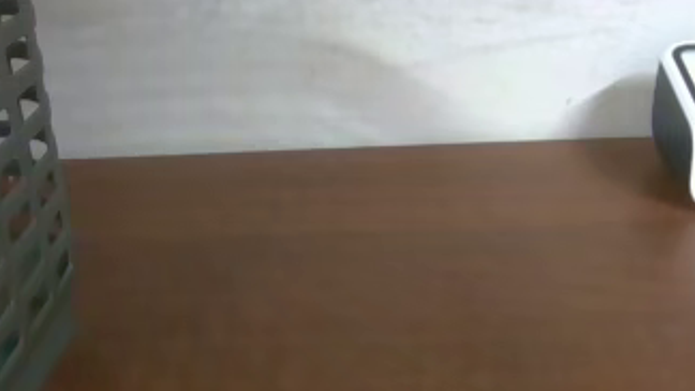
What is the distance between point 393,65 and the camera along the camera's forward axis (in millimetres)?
612

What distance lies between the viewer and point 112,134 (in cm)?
66.5

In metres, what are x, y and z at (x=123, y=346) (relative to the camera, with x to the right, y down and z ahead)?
(-0.130, 0.088, 0.407)

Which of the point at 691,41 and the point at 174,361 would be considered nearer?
the point at 174,361

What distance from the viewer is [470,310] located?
0.412 meters

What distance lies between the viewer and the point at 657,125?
0.569 m

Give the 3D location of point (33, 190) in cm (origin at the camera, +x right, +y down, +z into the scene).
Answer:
(-15.3, -0.2, 34.8)

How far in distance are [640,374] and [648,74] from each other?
0.334 m

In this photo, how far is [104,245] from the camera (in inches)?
20.22

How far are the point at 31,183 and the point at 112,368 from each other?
113mm

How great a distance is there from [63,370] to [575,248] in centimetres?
32.6

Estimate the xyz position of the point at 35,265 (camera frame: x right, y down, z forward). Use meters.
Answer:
(-0.156, 0.036, 0.356)

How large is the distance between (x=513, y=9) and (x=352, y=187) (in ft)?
0.656

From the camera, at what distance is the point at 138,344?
0.408m

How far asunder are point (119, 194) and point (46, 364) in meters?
0.250

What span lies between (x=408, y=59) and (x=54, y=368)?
0.374 metres

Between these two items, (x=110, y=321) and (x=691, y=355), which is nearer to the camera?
(x=691, y=355)

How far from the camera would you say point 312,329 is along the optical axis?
1.335 feet

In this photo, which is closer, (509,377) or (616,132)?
(509,377)

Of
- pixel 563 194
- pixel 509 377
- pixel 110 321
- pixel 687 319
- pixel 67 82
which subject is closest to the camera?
pixel 509 377

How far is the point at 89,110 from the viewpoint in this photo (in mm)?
656

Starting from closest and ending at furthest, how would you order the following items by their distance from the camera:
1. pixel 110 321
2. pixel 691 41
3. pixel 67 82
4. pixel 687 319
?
pixel 687 319
pixel 110 321
pixel 691 41
pixel 67 82

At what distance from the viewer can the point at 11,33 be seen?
1.062 feet
